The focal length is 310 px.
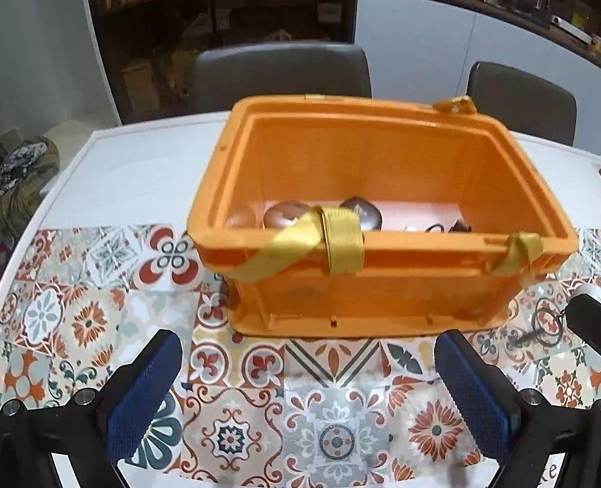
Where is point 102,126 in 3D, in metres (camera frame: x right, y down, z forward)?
(-0.879, -0.519, 1.089)

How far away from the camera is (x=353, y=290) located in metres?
0.231

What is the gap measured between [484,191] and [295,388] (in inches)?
11.53

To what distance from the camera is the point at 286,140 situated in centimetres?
31.2

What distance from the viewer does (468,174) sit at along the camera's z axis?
1.081ft

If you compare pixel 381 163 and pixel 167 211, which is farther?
pixel 167 211

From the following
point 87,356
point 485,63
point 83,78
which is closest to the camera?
point 87,356

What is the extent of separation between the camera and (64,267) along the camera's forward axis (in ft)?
1.105

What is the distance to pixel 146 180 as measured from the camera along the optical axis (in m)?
0.441

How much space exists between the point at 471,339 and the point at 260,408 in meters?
0.221

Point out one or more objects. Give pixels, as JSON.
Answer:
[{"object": "key ring", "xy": [545, 323]}, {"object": "orange plastic crate", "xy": [377, 285]}]

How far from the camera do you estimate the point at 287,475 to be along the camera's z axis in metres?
0.206

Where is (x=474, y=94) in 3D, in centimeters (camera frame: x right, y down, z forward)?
(36.9, -32.0, 52.7)

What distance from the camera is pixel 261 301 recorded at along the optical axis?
237 mm

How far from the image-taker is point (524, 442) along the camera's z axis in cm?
4.6

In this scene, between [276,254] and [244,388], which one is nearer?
[276,254]

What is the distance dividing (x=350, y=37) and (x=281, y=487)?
1.002 meters

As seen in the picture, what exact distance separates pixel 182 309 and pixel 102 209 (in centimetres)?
24.2
